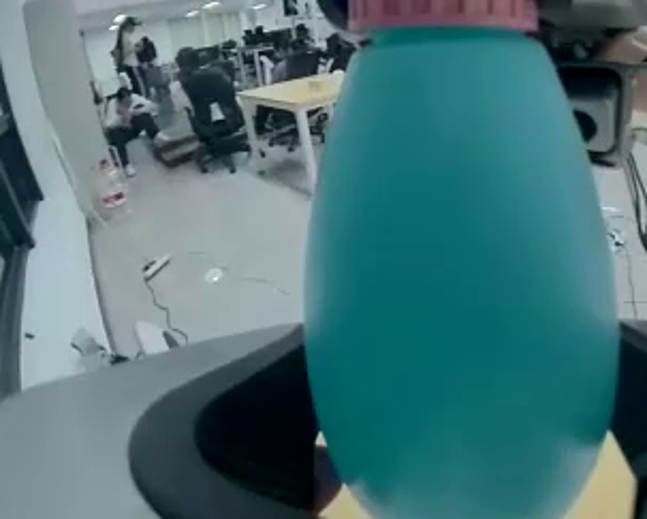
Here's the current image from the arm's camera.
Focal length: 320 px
| range delta pixel [246, 276] minus pixel [451, 297] (m) | 1.99 |
| camera-to-pixel [238, 180] distance (m) | 3.12 |
| farther from camera (pixel [186, 201] vs pixel [496, 334]) | pixel [186, 201] |
| dist pixel [240, 233] to pixel [246, 276] (m) | 0.46 |
| straight-line distance pixel [451, 297] to pixel [186, 201] (m) | 3.17 |
| viewer distance to pixel [289, 214] (m) | 2.49 |
